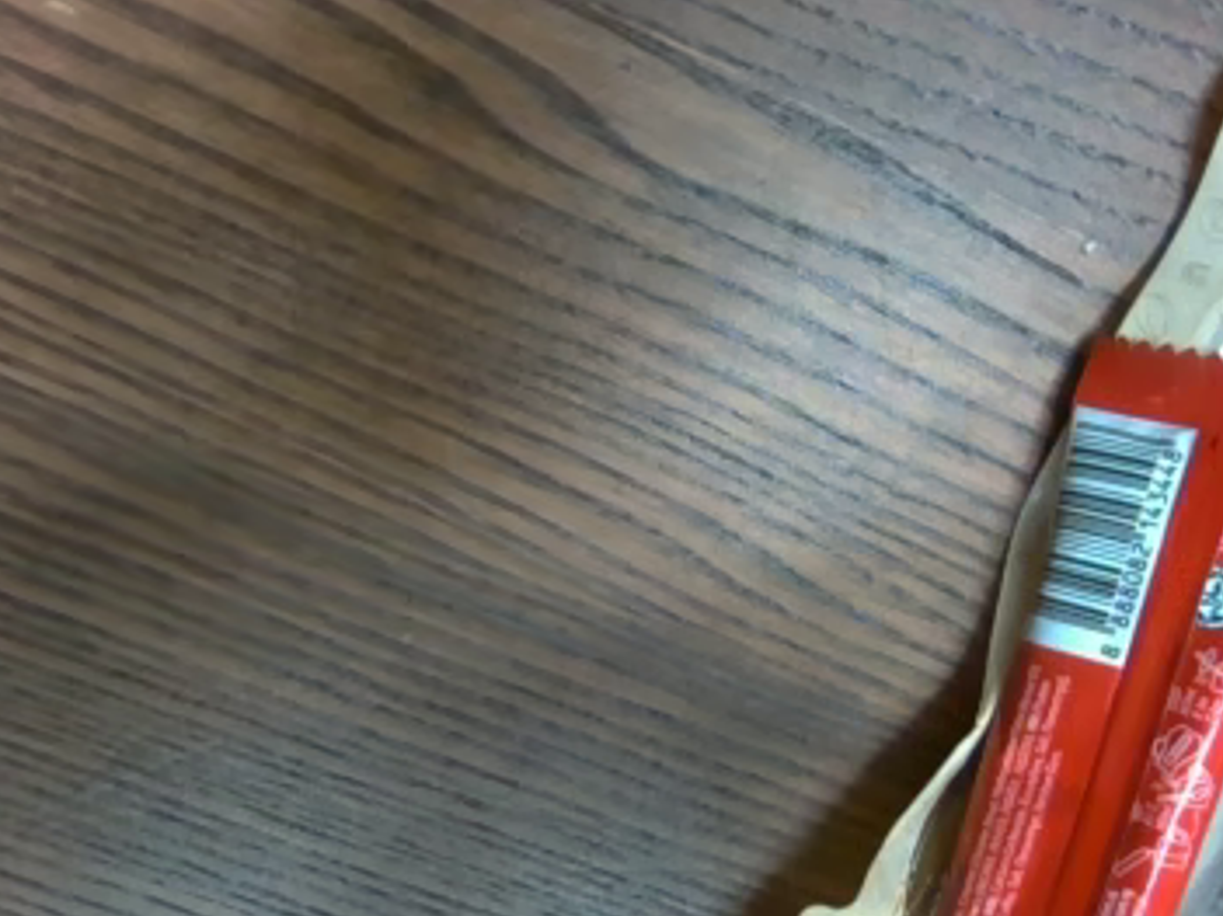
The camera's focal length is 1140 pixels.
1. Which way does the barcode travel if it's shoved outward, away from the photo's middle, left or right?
right
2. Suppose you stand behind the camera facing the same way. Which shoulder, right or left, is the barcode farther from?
left
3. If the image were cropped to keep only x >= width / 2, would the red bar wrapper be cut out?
no
